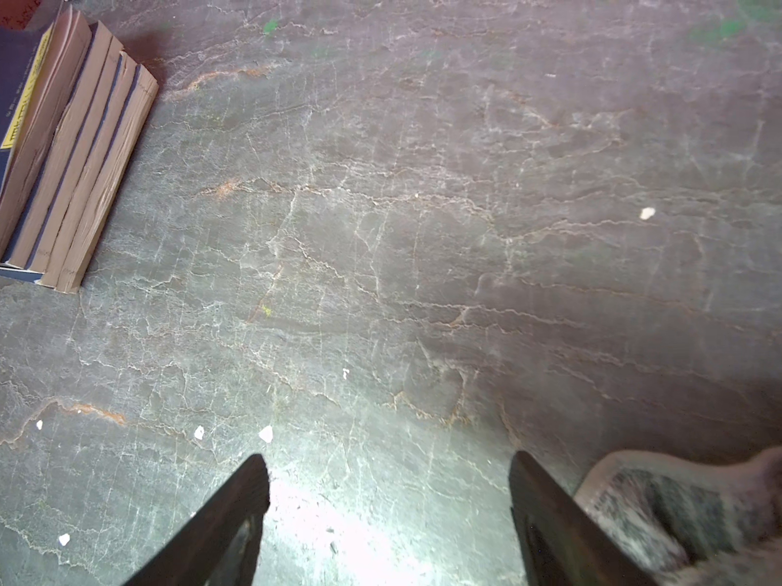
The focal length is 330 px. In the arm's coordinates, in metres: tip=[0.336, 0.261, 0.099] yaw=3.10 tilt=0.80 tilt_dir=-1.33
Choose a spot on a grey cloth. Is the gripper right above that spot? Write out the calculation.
Grey cloth: pixel (735, 507)
Spot straight below the gripper: (432, 440)
Error right in the image: about 0.113 m
Error up in the image: about -0.014 m
Image right, in the arm's axes = (cos(yaw), sin(yaw)) = (cos(3.10), sin(3.10)) = (-0.999, 0.042)
Image up, in the arm's axes = (-sin(yaw), cos(yaw)) = (-0.042, -0.999)
Move = error right * image right + error up * image up = 0.113 * (-0.999, 0.042) + (-0.014) * (-0.042, -0.999) = (-0.112, 0.019) m
Target = tip + move = (0.336, 0.261) + (-0.112, 0.019) = (0.224, 0.280) m
Length of the move = sqrt((-0.112)^2 + 0.019^2) = 0.114 m
Lined up (within 0.02 m)? 0.114 >= 0.02, so no
